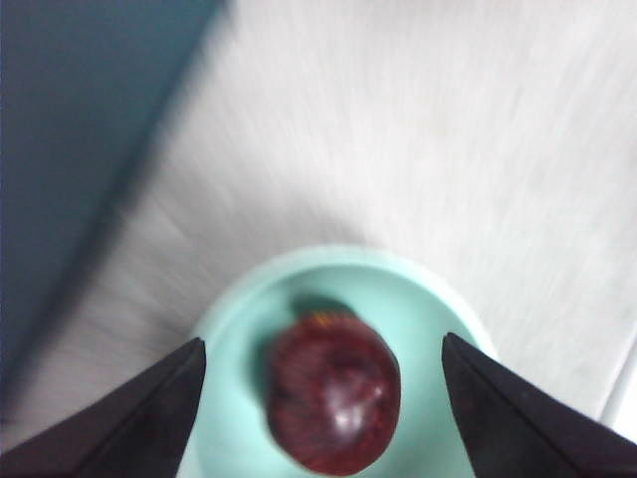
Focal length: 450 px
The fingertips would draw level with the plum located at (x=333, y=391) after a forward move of 2.6 centimetres.
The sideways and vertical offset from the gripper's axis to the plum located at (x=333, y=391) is 0.2 centimetres to the right and 3.6 centimetres down.
